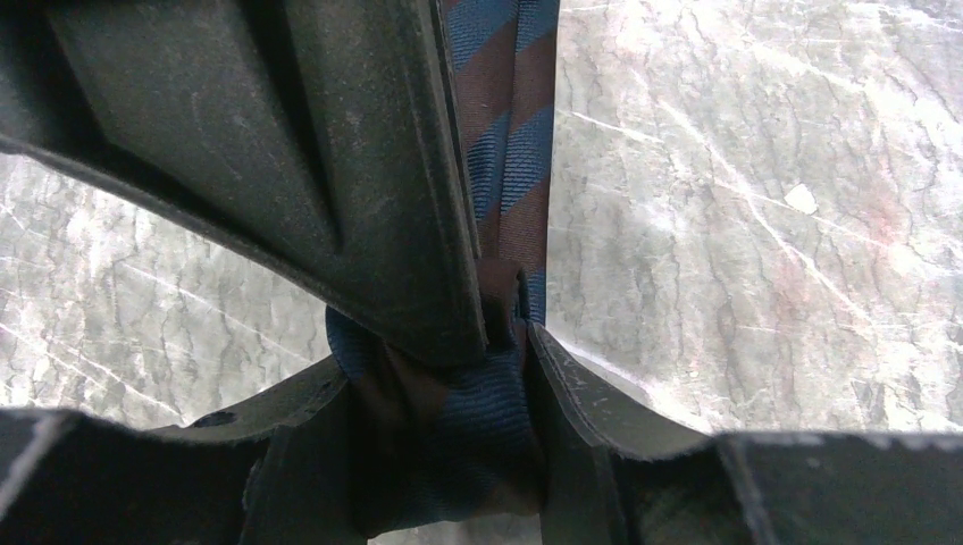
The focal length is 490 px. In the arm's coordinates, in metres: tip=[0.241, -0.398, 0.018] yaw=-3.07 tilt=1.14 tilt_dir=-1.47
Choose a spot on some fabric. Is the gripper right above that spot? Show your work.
Fabric: at (443, 426)
Spot straight below the gripper: (462, 336)
Gap right in the picture ~ 0.001 m
Gap up in the picture ~ -0.026 m
Picture right, in the arm's axes = (cos(yaw), sin(yaw)) = (cos(-3.07), sin(-3.07)) = (-0.997, -0.072)
Picture up, in the arm's axes = (-sin(yaw), cos(yaw)) = (0.072, -0.997)
Move = gap right * picture right + gap up * picture up = 0.001 * (-0.997, -0.072) + (-0.026) * (0.072, -0.997) = (-0.003, 0.026) m
New position = tip + move = (0.241, -0.398) + (-0.003, 0.026) = (0.238, -0.372) m
Length of the move = sqrt((-0.003)**2 + 0.026**2) = 0.026 m
Lined up (within 0.02 m)? 0.026 >= 0.02, so no
